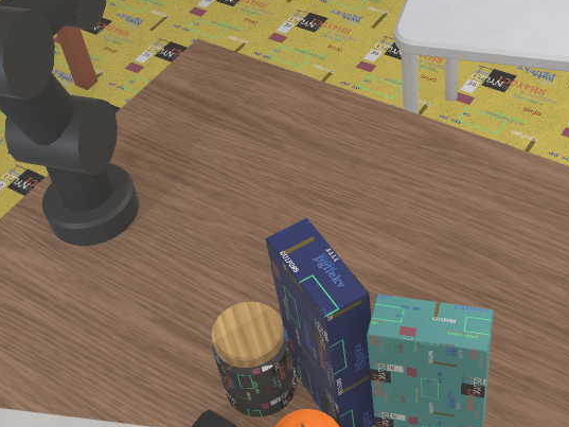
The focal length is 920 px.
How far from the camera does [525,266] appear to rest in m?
0.90

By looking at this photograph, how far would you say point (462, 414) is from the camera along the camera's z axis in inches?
27.93

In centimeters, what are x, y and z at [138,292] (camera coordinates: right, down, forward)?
(-14.8, 8.0, 93.2)

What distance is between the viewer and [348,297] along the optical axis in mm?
665

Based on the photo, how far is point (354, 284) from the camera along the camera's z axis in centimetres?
67.2

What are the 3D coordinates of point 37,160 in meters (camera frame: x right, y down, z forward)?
(-0.244, -0.052, 0.913)

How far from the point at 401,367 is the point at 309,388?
6.07 inches

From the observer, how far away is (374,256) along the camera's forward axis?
36.48 inches

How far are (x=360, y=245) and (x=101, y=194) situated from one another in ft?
0.91

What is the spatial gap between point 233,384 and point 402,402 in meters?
0.15

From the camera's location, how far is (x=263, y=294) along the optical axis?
912mm

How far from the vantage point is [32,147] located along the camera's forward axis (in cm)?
90.0

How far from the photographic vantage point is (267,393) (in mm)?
788

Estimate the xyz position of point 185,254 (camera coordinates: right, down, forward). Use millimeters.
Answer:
(-102, 43, 959)

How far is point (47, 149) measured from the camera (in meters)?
0.90
